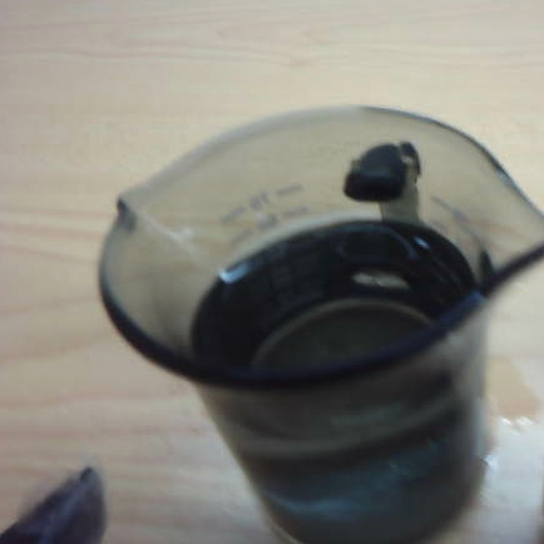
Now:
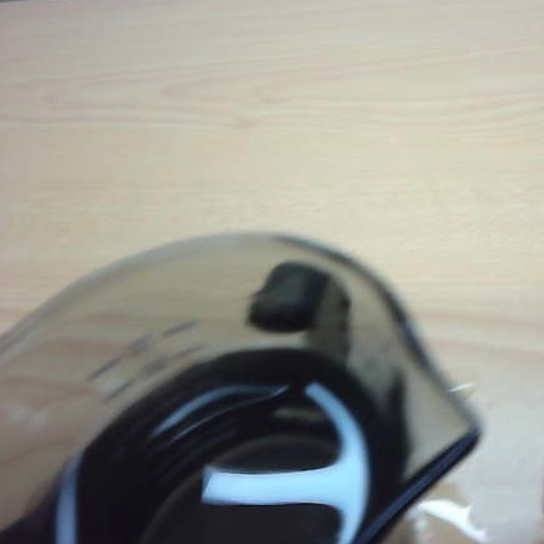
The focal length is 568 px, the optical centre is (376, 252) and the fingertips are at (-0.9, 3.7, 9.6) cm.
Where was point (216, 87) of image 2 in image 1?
[268, 30]
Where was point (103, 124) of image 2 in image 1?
[163, 60]
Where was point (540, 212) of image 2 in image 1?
out of view
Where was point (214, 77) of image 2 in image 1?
[266, 21]
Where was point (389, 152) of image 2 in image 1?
[438, 90]
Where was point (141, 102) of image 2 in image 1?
[199, 42]
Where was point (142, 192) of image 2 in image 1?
[205, 118]
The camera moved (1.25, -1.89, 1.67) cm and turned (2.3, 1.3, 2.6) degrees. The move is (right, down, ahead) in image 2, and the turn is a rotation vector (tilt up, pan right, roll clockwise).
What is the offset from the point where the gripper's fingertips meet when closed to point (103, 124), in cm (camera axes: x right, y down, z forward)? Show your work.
Same point in image 1: (163, 60)
Lens distortion: small
Without the rotation = (163, 60) rotated by (-2.3, -1.3, -2.6) degrees = (143, 94)
Shift in x = 143 - 103 = 40 px
Pixels from centre = 143 - 376 = -233 px
Depth = (focal length · move right - pixels from centre · move ahead) / shift = (568 · 1.25 - (-233) · 1.67) / 40 = (710 - (-389.11)) / 40 = 1099.11 / 40 = 27.5 cm
Right of the camera ≈ -13.1 cm
Down from the camera ≈ -6.1 cm
Offset = (right, down, depth) - fingertips = (-13.1, -6.1, 27.5) - (-0.9, 3.7, 9.6) = (-12.2, -9.8, 17.9) cm
Between the fingers? no
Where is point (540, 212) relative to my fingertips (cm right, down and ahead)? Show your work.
Same point in image 1: out of view, so can't triangulate
Depth ≈ 18.0 cm
Right of the camera = (x - centre x) · depth / focal length = (540 - 376) · 18.0 / 568 = 5.2 cm
Down from the camera = (y - centre y) · depth / focal length = (212 - 252) · 18.0 / 568 = -1.3 cm
Offset = (right, down, depth) - fingertips = (5.2, -1.3, 18.0) - (-0.9, 3.7, 9.6) = (6.1, -5.0, 8.4) cm
Between the fingers? no
